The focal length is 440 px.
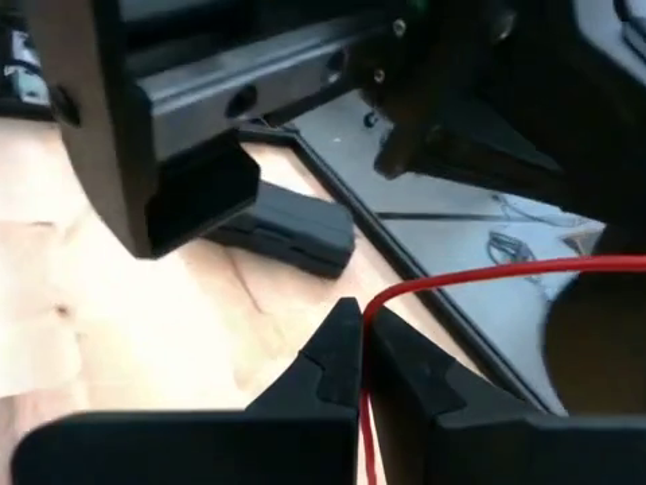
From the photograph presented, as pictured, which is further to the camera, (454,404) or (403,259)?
(403,259)

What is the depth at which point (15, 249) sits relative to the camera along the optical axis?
0.31m

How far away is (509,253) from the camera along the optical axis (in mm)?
2550

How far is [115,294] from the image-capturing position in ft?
1.04

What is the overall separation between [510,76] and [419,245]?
7.182ft

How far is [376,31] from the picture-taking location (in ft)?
0.26

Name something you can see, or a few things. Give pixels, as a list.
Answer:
- red cord (498, 271)

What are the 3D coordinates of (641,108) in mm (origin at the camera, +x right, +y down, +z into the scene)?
(57, -24, 78)

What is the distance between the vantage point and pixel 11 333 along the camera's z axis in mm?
264

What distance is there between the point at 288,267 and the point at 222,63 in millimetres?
359

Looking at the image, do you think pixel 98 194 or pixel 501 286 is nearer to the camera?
pixel 98 194

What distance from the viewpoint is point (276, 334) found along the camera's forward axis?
0.34m

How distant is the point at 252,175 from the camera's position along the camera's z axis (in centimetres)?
9.1

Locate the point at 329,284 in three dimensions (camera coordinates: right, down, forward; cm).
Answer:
(0.6, 4.1, 42.2)

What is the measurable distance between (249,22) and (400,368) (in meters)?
0.06

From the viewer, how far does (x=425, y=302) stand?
0.46 meters

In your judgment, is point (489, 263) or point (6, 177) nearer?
point (6, 177)

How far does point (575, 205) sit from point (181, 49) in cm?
8.6
